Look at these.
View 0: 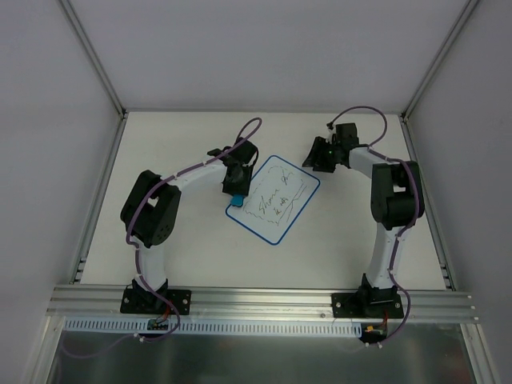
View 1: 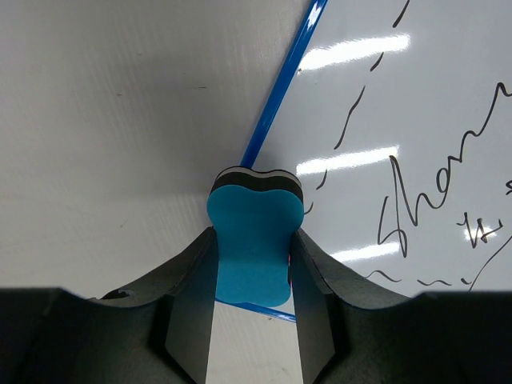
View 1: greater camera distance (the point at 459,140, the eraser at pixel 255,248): point at 459,140
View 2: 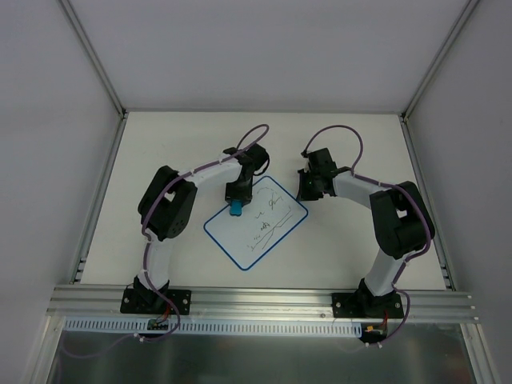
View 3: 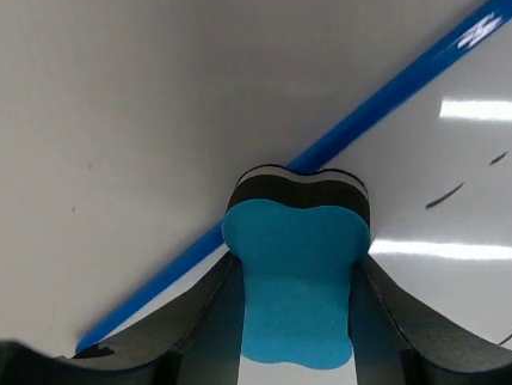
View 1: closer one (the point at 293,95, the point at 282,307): point at 293,95
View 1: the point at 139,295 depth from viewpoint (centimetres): 7.0
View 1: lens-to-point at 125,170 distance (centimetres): 16.3
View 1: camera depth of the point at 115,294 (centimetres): 7.4
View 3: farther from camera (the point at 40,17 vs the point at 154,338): point at 40,17
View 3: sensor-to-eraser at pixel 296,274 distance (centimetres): 13.6
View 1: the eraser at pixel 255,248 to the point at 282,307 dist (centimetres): 9.2
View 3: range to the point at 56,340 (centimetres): 22.0
